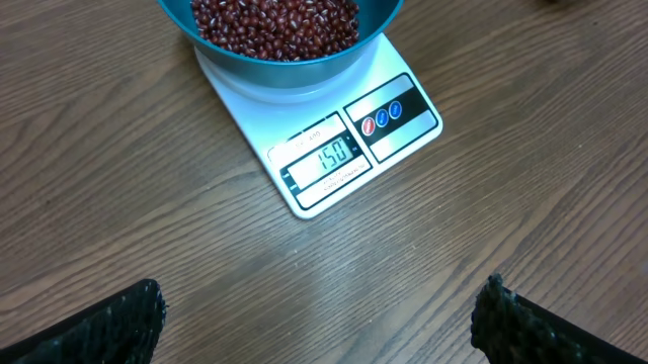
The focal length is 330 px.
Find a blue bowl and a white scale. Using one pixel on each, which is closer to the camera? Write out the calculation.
Blue bowl: at (270, 74), depth: about 20.5 cm
White scale: at (331, 130), depth: about 26.8 cm
Depths: 20.5 < 26.8
Closer to the camera: blue bowl
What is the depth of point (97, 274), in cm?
24.4
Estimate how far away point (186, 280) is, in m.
0.249
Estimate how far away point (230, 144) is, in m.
0.277
